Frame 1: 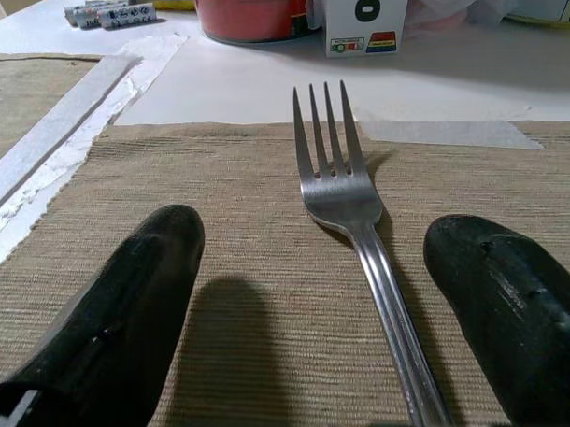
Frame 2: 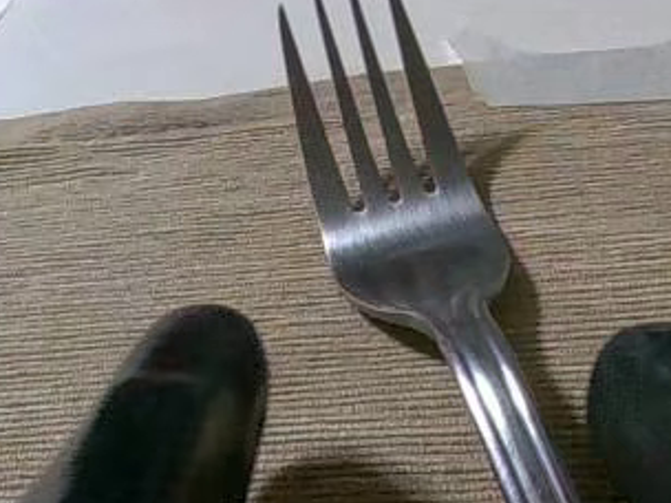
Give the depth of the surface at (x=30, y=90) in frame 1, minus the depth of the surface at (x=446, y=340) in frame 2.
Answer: 10.3 cm
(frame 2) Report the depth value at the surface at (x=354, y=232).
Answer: roughly 13.4 cm
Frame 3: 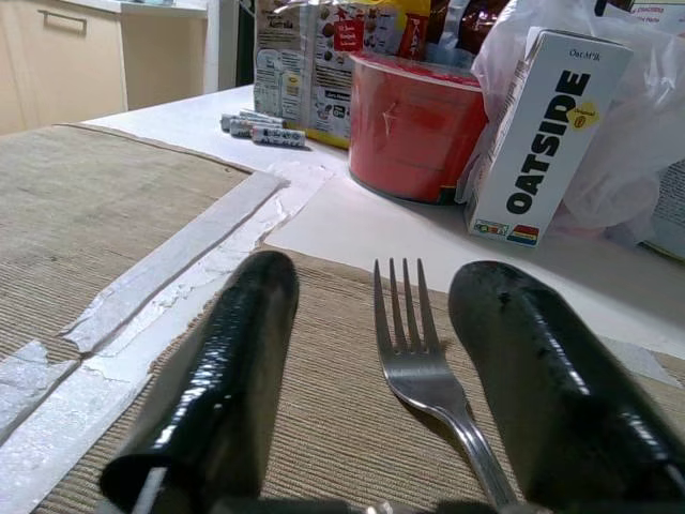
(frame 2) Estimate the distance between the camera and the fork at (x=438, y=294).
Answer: roughly 12.2 cm
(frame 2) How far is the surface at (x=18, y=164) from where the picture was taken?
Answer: roughly 17.5 cm
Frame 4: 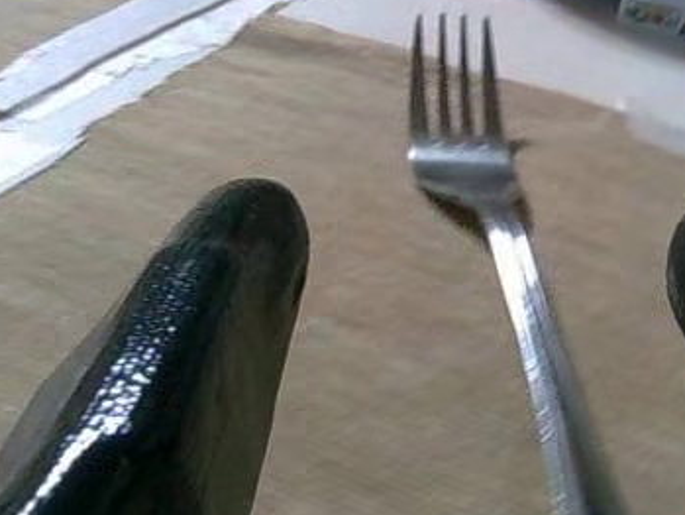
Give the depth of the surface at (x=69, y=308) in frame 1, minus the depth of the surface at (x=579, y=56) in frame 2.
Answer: -10.5 cm
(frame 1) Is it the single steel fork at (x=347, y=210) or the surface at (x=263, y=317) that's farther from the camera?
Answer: the single steel fork at (x=347, y=210)
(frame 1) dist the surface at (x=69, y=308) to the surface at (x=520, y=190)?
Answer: roughly 13.7 cm
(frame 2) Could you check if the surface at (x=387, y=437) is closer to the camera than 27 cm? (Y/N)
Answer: Y
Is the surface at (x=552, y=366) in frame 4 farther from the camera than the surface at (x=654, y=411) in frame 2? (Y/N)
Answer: Y
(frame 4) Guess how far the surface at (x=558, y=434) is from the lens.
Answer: roughly 12.7 cm
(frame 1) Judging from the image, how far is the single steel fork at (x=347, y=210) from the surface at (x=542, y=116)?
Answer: roughly 11.0 cm
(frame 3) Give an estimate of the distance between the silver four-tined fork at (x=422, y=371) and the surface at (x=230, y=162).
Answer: roughly 21.8 cm
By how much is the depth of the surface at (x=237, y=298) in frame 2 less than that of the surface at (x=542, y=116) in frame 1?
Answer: 3.1 cm
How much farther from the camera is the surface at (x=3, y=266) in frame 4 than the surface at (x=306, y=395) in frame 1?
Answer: 6.6 cm
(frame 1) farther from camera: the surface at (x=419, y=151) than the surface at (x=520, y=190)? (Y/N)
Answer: Y
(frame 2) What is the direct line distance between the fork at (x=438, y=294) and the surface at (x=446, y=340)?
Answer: roughly 0.8 cm
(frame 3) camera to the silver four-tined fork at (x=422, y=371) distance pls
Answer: roughly 15.5 cm
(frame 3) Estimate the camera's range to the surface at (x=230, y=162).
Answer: roughly 31.0 cm
